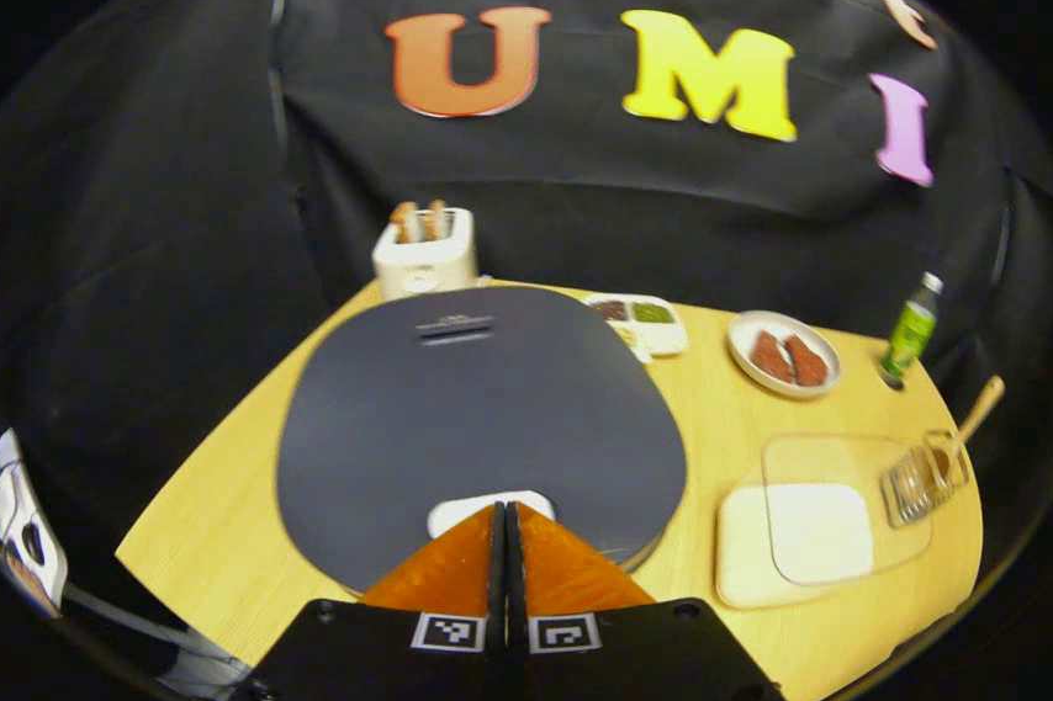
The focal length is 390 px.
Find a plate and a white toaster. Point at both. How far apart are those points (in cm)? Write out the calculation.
Plate: at (751, 322), depth ≈ 55.4 cm
White toaster: at (428, 266), depth ≈ 45.6 cm
Difference across the image ≈ 48.5 cm
Depth difference = 55.4 − 45.6 = 9.8 cm
Total distance = √(difference across the image² + depth difference²) = √(48.5² + 9.8²) = 49.5 cm
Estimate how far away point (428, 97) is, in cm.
56.8
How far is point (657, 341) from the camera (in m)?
0.514
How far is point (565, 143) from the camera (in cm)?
59.9
